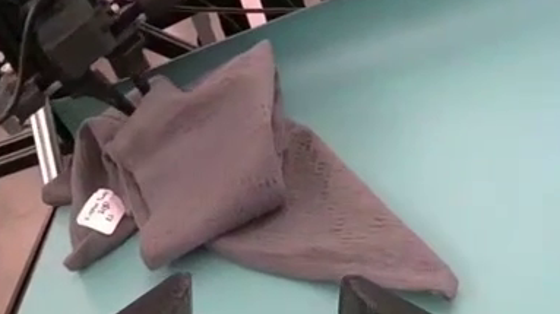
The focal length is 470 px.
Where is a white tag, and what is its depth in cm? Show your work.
Location: (103, 212)
Edge pixels: (91, 228), (114, 194)
Apparent size = sqrt((114 - 91)**2 + (228 - 194)**2) = 41 px
True size ~ 4.8 cm
Depth = focal length * true size / apparent size = 470 * 4.8 / 41 = 55.0 cm
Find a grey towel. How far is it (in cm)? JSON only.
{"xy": [233, 183], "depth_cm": 41.1}
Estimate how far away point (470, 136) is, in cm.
41.5
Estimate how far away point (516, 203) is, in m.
0.343
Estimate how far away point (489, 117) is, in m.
0.423
